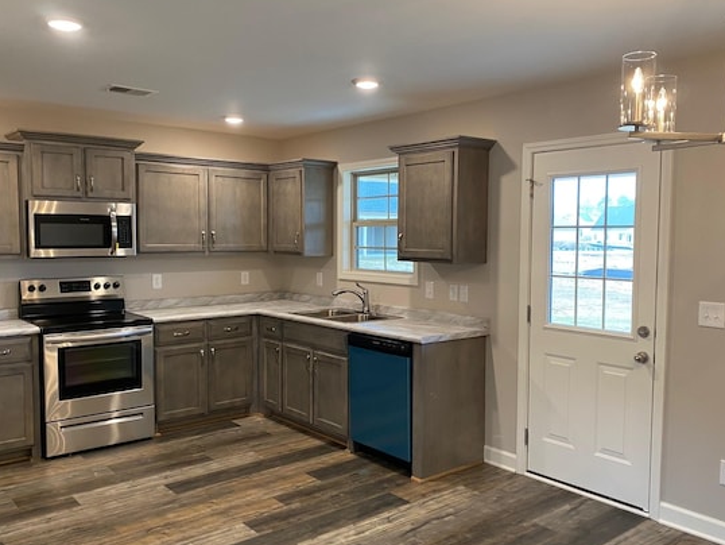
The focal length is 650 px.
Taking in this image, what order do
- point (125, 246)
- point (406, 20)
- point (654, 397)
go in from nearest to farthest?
point (406, 20) → point (654, 397) → point (125, 246)

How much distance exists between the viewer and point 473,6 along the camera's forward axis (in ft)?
8.73

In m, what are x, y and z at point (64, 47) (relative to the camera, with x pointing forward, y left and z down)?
(3.25, 1.48, -1.11)

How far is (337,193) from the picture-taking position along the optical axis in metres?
5.61

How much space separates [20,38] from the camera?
309 centimetres

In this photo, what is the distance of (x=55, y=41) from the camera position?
3.14m

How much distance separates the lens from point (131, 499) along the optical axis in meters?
3.76

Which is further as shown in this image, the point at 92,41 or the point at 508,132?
the point at 508,132

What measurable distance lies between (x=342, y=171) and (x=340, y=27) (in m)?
2.64

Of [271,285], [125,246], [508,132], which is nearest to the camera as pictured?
[508,132]

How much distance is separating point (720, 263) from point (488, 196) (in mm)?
1516

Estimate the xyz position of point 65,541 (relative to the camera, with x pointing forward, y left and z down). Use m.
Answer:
(3.24, 1.49, 1.34)

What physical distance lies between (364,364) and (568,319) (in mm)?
1350

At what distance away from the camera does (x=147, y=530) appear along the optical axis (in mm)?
3365

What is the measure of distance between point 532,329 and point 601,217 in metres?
0.82

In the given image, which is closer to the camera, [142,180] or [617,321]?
[617,321]

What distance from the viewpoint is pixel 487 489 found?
155 inches

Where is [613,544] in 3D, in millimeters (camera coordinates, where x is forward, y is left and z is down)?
(3233, -1255, 1357)

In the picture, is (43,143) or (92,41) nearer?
(92,41)

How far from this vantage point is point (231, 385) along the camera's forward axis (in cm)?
532

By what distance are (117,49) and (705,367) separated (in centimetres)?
335

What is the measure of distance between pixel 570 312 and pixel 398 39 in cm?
189

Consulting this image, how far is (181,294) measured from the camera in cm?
572
